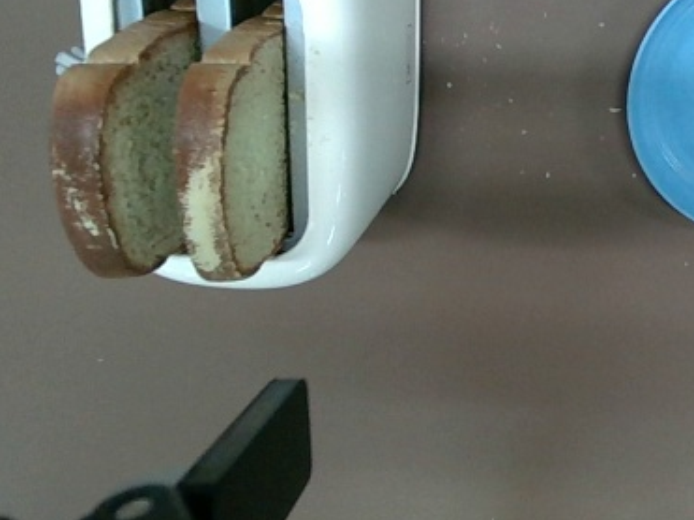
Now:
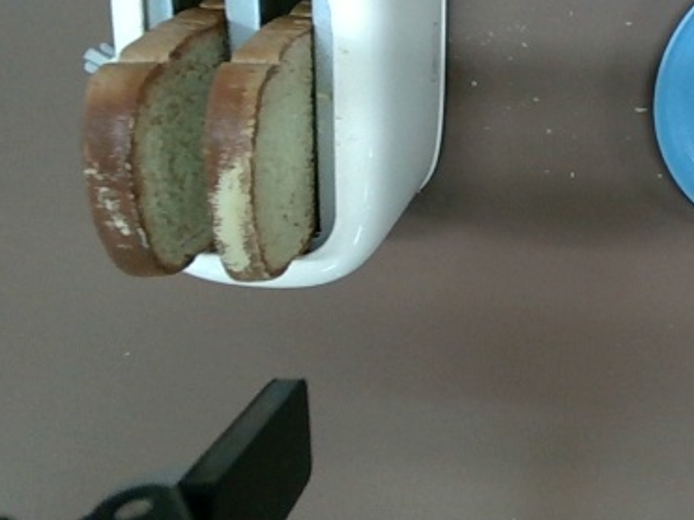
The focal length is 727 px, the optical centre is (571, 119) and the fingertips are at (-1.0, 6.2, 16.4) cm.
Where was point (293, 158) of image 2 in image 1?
[265, 158]
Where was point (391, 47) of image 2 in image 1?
[363, 49]
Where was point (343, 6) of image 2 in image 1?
[314, 8]
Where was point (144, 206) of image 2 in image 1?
[114, 207]
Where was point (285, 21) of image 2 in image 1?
[256, 22]
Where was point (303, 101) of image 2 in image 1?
[275, 102]
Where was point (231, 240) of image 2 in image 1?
[201, 239]
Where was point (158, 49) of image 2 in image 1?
[127, 50]
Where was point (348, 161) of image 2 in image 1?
[321, 162]
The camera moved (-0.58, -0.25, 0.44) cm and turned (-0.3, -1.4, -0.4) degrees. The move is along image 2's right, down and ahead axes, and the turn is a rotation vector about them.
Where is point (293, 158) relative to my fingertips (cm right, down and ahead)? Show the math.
In image 1: (265, 158)
Lens distortion: small
With the camera's turn undone = (265, 158) rotated by (0.3, 1.4, 0.4) degrees = (286, 152)
Disparity in x = 286 - 293 = -7 px, too small to triangulate
Estimated depth ≈ 33.0 cm
Right of the camera = (x - centre x) · depth / focal length = (293 - 571) · 33.0 / 727 = -12.6 cm
Down from the camera = (y - centre y) · depth / focal length = (158 - 119) · 33.0 / 727 = 1.8 cm
From the fingertips = (right, down, depth) - fingertips = (-12.6, 1.8, 33.0) - (-1.0, 6.2, 16.4) = (-11.6, -4.4, 16.6) cm
Would the fingertips close on that exact spot? no
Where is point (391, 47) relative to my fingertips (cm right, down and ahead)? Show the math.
In image 1: (363, 49)
Lens distortion: small
With the camera's turn undone = (363, 49) rotated by (0.3, 1.4, 0.4) degrees = (382, 44)
Disparity in x = 382 - 391 = -9 px, too small to triangulate
Estimated depth ≈ 35.9 cm
Right of the camera = (x - centre x) · depth / focal length = (391 - 571) · 35.9 / 727 = -8.9 cm
Down from the camera = (y - centre y) · depth / focal length = (47 - 119) · 35.9 / 727 = -3.6 cm
From the fingertips = (right, down, depth) - fingertips = (-8.9, -3.6, 35.9) - (-1.0, 6.2, 16.4) = (-7.9, -9.8, 19.5) cm
Would the fingertips close on that exact spot? no
